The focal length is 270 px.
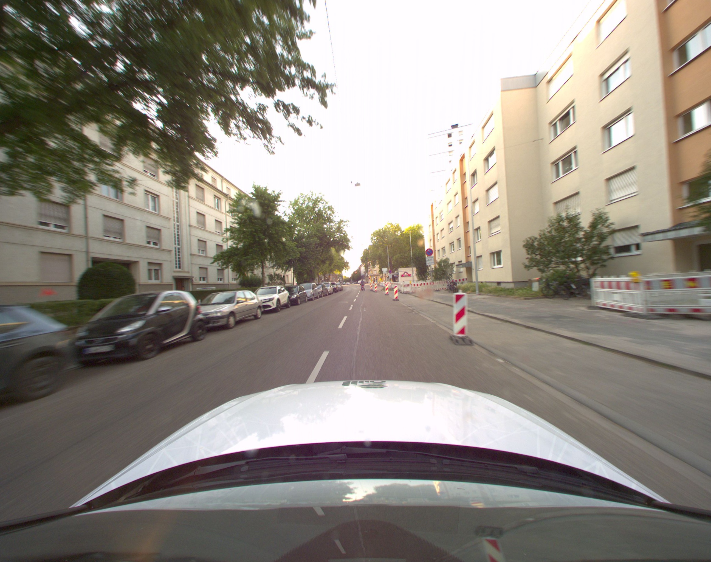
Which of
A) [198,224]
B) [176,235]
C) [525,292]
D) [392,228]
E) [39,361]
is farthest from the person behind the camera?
[392,228]

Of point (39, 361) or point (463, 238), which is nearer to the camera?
point (39, 361)

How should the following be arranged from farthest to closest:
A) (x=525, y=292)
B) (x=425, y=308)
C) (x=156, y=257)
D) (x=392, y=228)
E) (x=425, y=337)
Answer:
1. (x=392, y=228)
2. (x=156, y=257)
3. (x=525, y=292)
4. (x=425, y=308)
5. (x=425, y=337)

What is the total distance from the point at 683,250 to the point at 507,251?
9552 mm

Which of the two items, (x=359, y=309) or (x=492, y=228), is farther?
(x=492, y=228)

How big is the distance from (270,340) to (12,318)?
4.24 metres

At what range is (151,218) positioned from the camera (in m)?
22.6

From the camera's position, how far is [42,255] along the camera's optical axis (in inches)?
590

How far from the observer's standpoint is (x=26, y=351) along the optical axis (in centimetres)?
379

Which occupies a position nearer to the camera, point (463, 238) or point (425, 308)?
point (425, 308)

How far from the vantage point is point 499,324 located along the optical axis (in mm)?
8183

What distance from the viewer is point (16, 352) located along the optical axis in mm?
3711

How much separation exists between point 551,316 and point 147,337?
36.8 ft

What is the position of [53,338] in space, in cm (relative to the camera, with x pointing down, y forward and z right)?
(90, 410, -472)

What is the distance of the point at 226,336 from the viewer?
813cm

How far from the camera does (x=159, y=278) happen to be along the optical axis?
2349cm

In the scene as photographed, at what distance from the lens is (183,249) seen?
26.9m

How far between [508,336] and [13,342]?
9.04 meters

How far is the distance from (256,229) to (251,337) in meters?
16.2

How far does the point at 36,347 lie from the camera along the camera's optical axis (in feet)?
12.7

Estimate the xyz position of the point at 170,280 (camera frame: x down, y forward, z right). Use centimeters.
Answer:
(12, 2452, -1752)

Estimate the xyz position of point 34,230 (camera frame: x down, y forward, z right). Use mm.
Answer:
(-2641, 14490, -17767)

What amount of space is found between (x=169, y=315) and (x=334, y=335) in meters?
4.19
